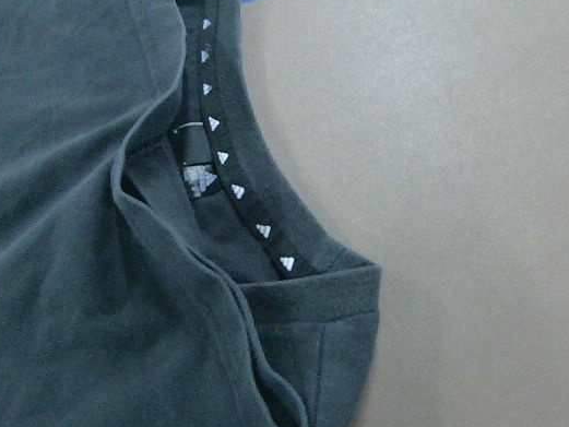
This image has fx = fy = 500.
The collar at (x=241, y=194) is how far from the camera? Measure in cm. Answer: 20.4 cm
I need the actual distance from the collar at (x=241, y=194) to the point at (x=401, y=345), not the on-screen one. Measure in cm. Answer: 8.4 cm
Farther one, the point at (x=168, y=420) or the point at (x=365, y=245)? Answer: the point at (x=365, y=245)
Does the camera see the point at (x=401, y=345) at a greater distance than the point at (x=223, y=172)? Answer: no
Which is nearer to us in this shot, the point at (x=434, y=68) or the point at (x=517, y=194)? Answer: the point at (x=517, y=194)
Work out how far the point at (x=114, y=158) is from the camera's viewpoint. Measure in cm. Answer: 19.8 cm
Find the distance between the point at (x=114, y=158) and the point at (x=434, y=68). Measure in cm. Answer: 14.1 cm
